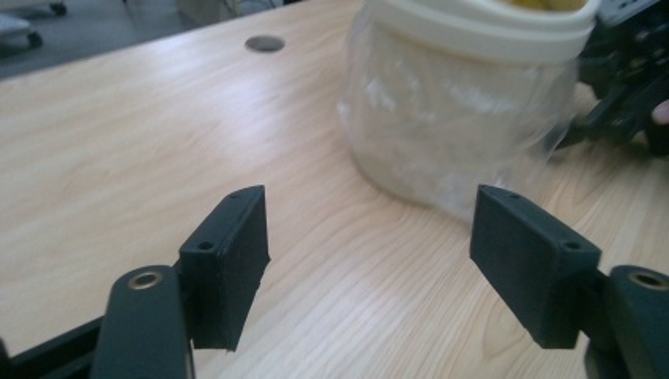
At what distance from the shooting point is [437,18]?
16.9 cm

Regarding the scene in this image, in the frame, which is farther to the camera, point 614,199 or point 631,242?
point 614,199

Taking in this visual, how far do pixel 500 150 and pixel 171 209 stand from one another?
0.225 metres

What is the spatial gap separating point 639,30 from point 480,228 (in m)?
0.283

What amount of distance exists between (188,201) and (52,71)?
0.817 ft

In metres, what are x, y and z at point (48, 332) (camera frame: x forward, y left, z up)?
(0.184, 0.155, -0.077)

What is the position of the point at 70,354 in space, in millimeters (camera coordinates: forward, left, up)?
(60, 47, -29)

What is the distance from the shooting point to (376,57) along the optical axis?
0.207m

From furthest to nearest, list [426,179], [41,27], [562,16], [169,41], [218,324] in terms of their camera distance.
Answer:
[41,27]
[169,41]
[426,179]
[562,16]
[218,324]

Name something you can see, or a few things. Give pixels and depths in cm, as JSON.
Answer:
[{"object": "bagged bin", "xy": [464, 103], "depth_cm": 18.7}]

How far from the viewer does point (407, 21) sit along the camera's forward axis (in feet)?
0.586

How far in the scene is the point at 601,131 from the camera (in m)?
0.283

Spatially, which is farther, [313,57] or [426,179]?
[313,57]

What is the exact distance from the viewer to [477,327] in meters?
0.204

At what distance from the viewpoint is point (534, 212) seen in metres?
0.083

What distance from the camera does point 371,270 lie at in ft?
0.739

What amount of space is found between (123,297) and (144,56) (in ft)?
1.365

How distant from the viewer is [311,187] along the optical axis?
273mm
